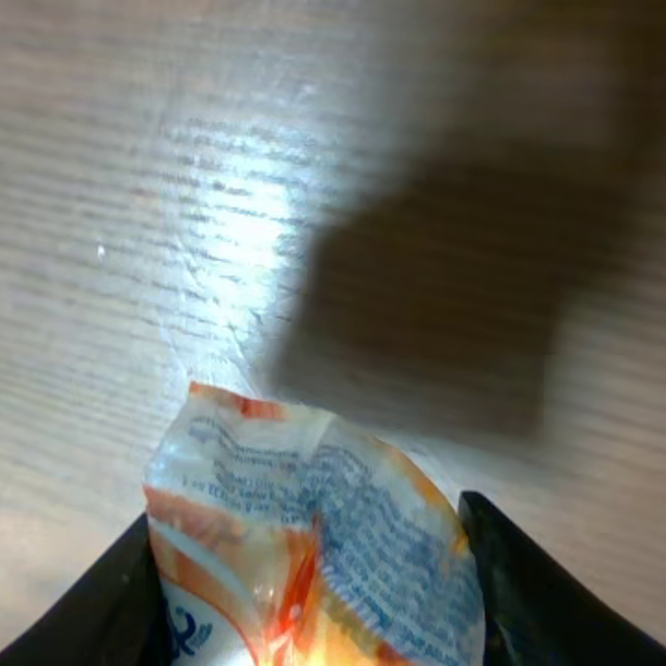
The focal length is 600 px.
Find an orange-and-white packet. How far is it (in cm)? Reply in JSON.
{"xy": [313, 555], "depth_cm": 7.3}
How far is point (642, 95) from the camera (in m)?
0.09
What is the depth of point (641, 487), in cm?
12.0
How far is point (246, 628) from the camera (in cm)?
7.2
